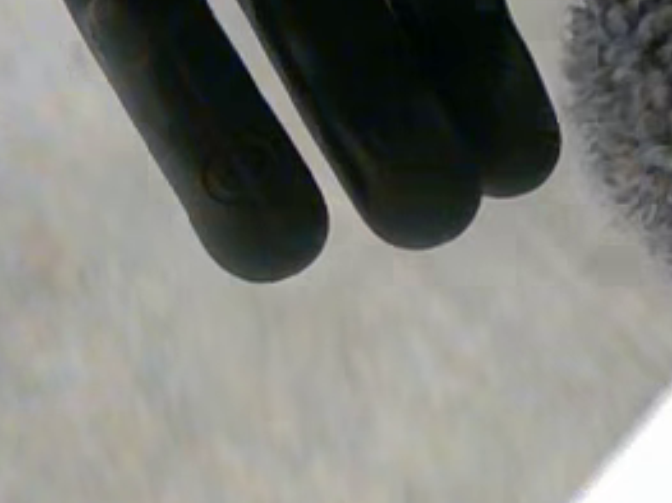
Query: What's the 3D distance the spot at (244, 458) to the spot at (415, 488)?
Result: About 12.7 cm, straight-line.
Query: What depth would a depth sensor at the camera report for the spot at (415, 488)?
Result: Somewhere near 74.8 cm.
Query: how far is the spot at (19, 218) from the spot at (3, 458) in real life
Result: They're about 16.3 cm apart.
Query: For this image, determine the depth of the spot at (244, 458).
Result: It's about 73.8 cm away.
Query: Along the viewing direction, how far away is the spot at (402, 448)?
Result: The camera is 74.8 cm from the spot at (402, 448).
